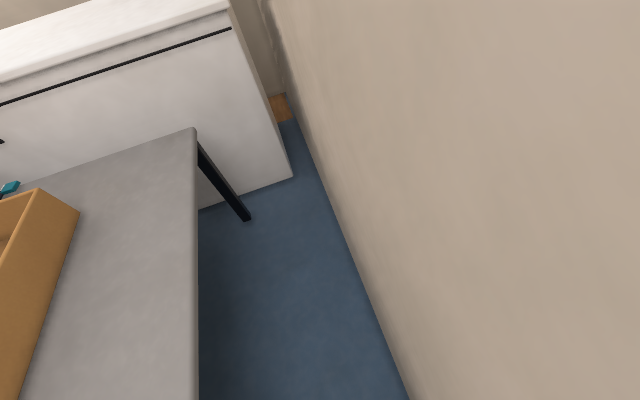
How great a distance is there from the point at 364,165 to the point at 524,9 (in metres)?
0.34

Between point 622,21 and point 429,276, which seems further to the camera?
point 429,276

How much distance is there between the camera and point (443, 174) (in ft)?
0.67

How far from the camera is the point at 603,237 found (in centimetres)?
10.2

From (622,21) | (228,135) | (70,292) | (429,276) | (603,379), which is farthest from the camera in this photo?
(228,135)

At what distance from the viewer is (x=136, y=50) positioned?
1.08m

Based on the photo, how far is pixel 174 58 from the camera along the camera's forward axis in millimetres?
1141

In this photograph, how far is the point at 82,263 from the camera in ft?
2.84

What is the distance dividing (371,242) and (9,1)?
2.59 meters

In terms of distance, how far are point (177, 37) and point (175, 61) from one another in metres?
0.10

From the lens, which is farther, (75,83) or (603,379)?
(75,83)

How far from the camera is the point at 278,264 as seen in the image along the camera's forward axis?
1.53 metres

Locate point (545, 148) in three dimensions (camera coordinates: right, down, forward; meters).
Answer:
(0.096, -0.022, 0.113)

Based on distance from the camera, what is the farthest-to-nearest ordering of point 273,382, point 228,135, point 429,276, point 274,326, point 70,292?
point 228,135 → point 274,326 → point 273,382 → point 70,292 → point 429,276

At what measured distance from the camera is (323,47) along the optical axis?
43.8 centimetres

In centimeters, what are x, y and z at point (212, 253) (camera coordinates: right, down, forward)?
(-66.9, 33.3, 165.4)

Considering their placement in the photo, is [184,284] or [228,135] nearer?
[184,284]

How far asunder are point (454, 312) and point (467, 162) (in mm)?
185

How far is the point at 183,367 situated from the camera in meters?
0.63

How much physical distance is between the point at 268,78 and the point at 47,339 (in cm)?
226.0

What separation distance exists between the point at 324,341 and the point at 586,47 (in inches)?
54.11

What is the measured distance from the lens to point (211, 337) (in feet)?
4.47

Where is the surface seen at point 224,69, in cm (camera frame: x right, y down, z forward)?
(-44.2, -60.4, 123.0)
